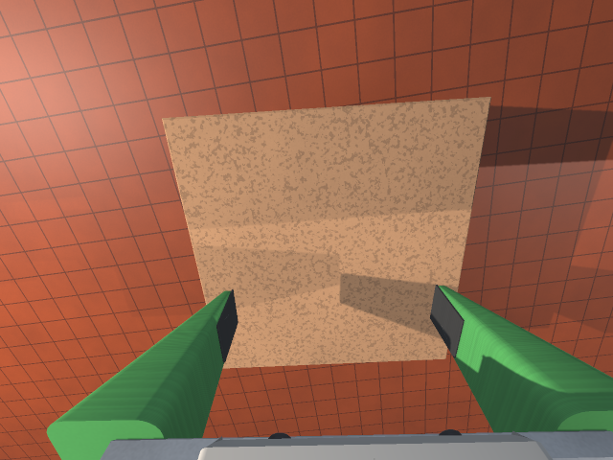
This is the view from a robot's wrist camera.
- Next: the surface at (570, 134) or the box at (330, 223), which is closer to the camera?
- The box at (330, 223)
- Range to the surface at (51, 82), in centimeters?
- 18.6cm
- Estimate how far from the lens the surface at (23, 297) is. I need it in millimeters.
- 252mm
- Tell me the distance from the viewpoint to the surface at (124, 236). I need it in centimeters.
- 22.9cm
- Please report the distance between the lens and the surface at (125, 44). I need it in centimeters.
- 17.8cm
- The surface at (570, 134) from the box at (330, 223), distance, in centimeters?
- 19.2cm
